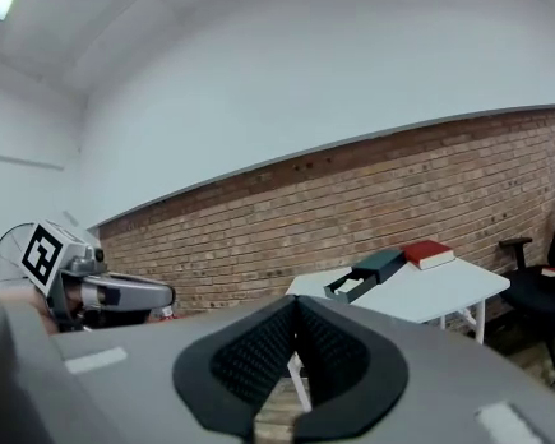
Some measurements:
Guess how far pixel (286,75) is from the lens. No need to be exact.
37 inches

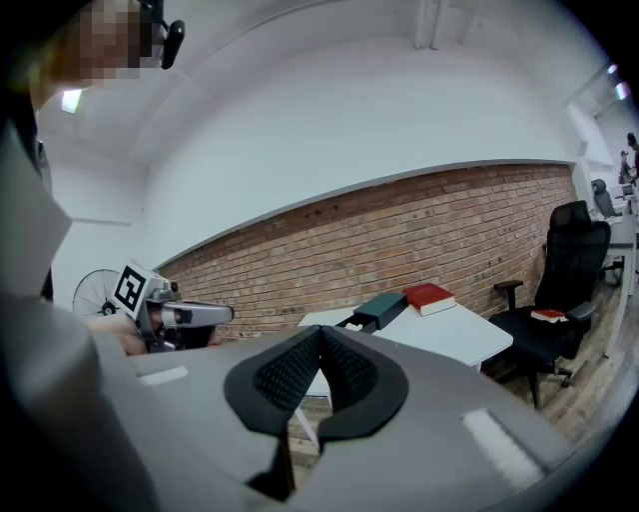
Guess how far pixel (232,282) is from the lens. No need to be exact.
44 inches

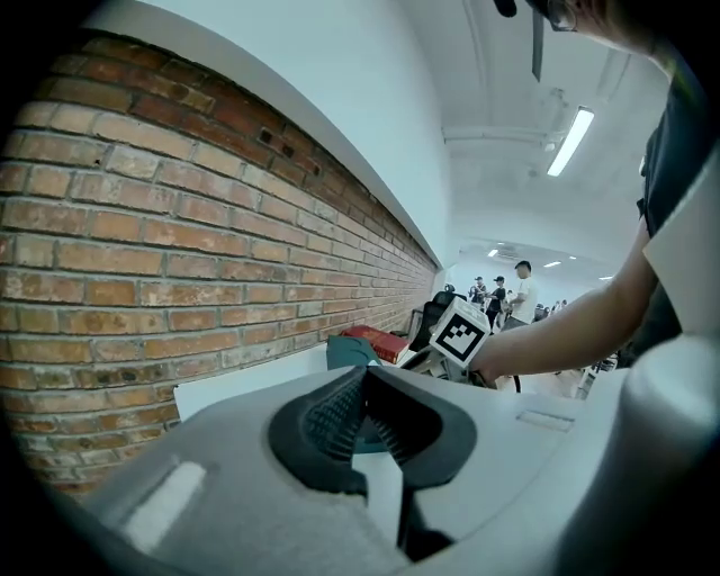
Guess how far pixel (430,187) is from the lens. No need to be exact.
47 inches

